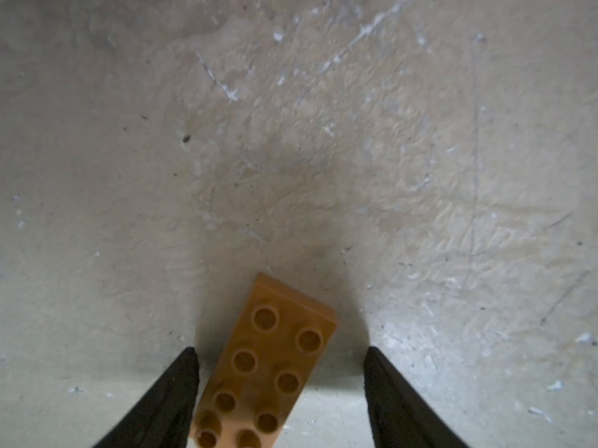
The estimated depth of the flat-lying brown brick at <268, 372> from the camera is 86 mm.
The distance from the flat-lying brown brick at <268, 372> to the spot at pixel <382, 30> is 112 mm.
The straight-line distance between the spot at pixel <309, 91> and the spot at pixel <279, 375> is 90 mm.
